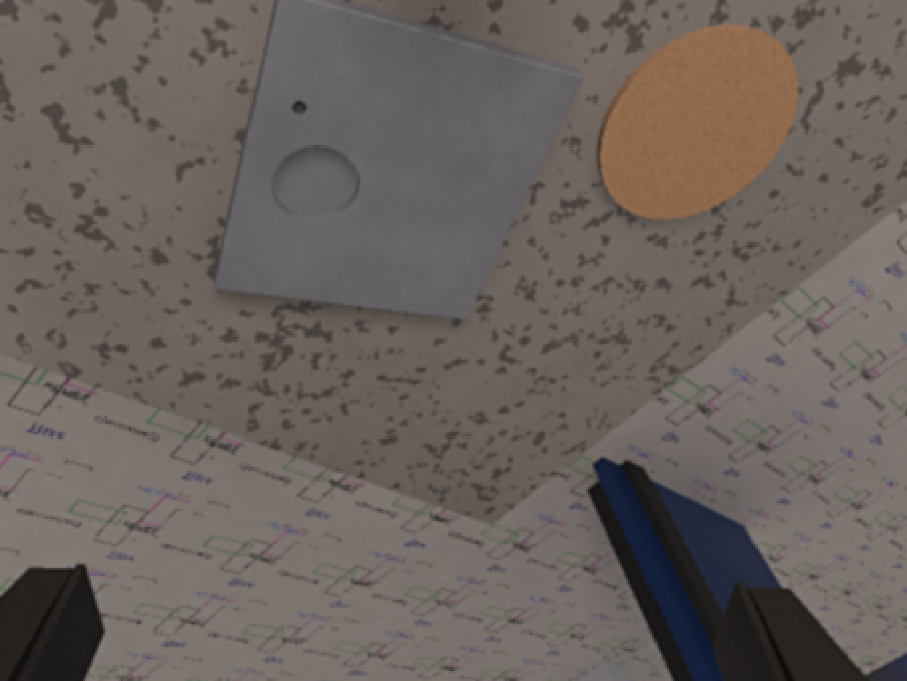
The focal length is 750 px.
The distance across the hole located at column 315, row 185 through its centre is 3.7 cm.
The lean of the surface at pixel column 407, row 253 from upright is 90 deg.
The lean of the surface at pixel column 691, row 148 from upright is 90 deg.
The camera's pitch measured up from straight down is 46 deg.
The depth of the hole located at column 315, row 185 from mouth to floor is 0.4 cm.
